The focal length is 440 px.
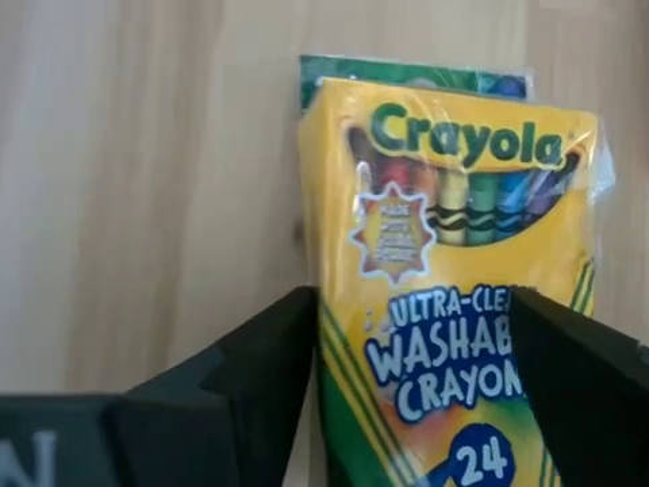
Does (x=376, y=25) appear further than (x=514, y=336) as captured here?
Yes

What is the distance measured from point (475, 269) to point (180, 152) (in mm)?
81

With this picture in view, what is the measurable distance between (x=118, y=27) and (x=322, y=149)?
70mm

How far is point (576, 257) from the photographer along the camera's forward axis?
10.0 cm

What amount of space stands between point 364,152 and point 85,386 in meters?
0.09

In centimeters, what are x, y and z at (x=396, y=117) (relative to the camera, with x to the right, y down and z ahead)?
(1.6, -2.8, 9.6)

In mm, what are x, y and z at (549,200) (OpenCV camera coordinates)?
(54, -10, 100)

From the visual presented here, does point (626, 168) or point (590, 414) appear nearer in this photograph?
point (590, 414)

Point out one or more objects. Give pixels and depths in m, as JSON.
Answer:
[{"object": "yellow-green crayon box", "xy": [454, 271], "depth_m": 0.095}]

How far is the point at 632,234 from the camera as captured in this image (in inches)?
5.28

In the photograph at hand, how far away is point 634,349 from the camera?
72mm

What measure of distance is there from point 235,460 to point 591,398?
0.06 m

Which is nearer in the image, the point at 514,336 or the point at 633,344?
the point at 633,344

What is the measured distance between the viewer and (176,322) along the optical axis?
115 millimetres

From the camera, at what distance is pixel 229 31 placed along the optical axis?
124mm

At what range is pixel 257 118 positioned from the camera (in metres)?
0.12

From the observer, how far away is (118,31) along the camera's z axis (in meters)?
0.12

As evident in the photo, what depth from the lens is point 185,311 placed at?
115 millimetres
